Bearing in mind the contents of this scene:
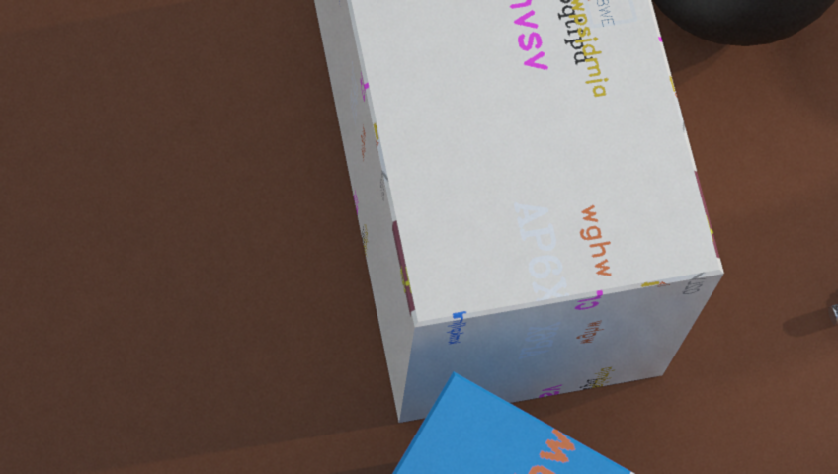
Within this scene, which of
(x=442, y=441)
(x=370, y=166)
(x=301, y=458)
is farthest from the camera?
(x=301, y=458)

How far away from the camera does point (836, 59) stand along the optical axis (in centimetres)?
49.6

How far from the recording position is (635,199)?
39.7cm

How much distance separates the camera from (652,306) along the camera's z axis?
406 millimetres

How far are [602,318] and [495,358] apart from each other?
0.027 m

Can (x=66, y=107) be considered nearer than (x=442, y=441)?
No

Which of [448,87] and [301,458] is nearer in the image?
[448,87]

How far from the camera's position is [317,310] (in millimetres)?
465

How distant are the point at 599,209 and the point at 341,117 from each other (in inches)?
3.83

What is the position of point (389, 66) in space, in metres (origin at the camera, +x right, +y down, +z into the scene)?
(-0.006, -0.036, 0.405)

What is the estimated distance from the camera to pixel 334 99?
19.02 inches

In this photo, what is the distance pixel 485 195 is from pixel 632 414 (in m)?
0.090

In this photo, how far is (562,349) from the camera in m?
0.423

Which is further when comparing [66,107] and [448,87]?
[66,107]

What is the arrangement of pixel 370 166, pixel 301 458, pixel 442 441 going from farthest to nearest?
1. pixel 301 458
2. pixel 370 166
3. pixel 442 441

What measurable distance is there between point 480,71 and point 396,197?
0.034m

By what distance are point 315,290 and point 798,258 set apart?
120 millimetres

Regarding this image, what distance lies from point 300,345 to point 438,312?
8.2 cm

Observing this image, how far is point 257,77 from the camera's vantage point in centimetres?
48.6

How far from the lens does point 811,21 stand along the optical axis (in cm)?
47.1

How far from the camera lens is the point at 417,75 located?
0.405 metres

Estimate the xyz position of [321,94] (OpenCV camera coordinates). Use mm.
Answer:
(-25, -36, 485)

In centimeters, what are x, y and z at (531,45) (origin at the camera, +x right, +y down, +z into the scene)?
(2.4, -4.1, 40.9)
